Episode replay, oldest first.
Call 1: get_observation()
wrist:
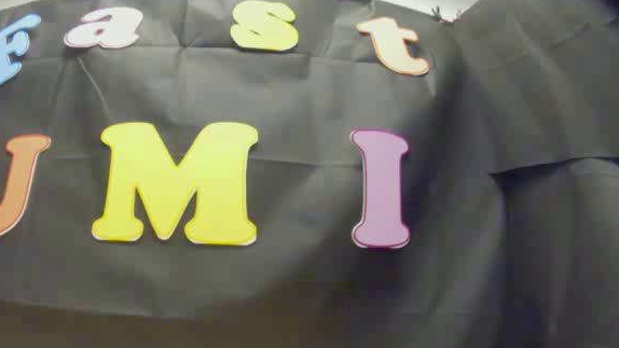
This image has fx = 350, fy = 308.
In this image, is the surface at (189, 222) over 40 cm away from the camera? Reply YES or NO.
YES

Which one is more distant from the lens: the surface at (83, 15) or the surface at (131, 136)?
The surface at (83, 15)

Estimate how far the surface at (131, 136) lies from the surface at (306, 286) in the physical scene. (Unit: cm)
54.0 cm

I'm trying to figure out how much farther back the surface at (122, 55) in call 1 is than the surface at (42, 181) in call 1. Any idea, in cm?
17.8 cm

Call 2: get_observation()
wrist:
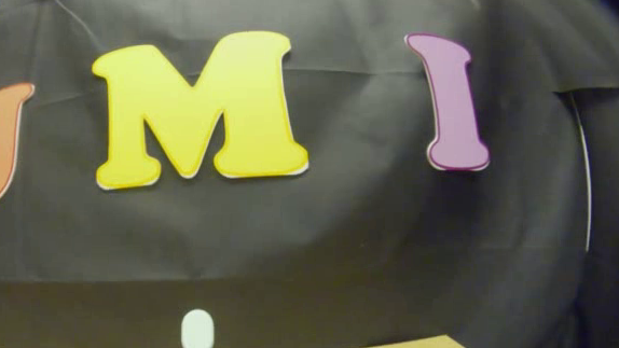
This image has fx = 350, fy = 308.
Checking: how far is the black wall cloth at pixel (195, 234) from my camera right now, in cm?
50.5 cm

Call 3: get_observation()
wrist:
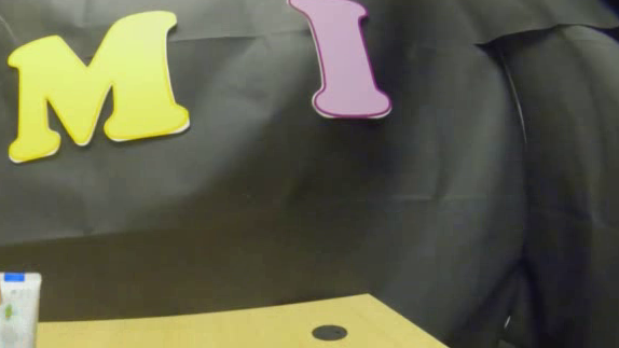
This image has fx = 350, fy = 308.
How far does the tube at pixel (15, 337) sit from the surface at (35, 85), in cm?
57.5 cm

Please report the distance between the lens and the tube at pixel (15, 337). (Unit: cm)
14.3 cm

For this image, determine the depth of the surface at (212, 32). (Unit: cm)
58.4 cm

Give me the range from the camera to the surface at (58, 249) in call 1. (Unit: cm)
55.2 cm

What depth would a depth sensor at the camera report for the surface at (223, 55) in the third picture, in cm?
57.9 cm

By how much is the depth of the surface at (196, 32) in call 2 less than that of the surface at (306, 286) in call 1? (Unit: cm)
11.0 cm

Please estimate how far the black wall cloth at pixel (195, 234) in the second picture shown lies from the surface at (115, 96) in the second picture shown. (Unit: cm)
31.4 cm

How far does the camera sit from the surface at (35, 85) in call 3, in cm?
49.1 cm

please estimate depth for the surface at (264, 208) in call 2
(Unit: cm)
53.4 cm

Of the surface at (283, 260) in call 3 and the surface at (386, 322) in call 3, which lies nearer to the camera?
The surface at (386, 322) in call 3

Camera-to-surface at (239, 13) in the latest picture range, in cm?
60.2 cm

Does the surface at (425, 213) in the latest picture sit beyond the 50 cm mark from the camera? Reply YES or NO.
YES

